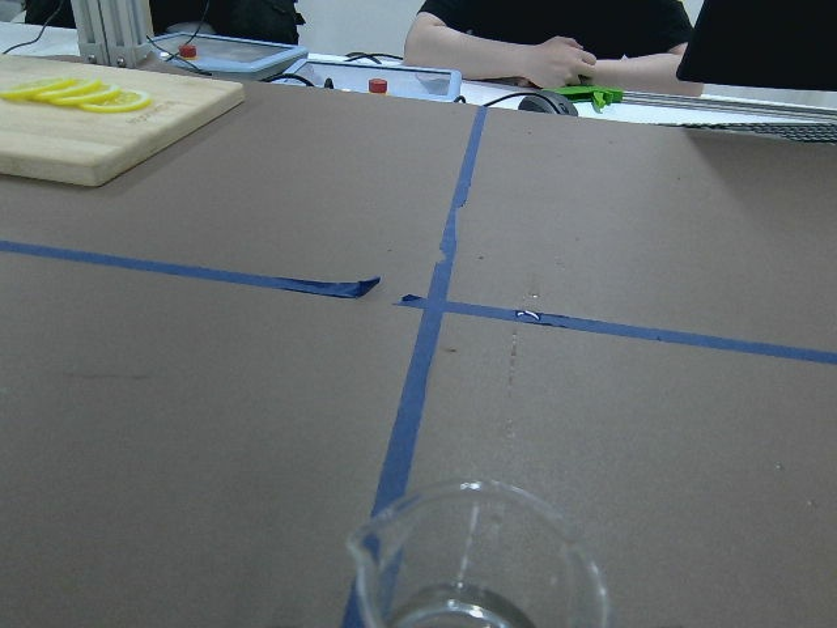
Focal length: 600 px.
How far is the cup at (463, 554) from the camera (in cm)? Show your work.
True size ≈ 7.5 cm
Edges: (352, 554), (586, 554)
Size in pixels = 586 - 352 = 234 px
Depth = focal length * true size / size in pixels = 600 * 7.5 / 234 = 19.2 cm
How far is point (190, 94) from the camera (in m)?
0.539
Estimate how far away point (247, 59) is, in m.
1.065
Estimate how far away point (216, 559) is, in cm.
18.5
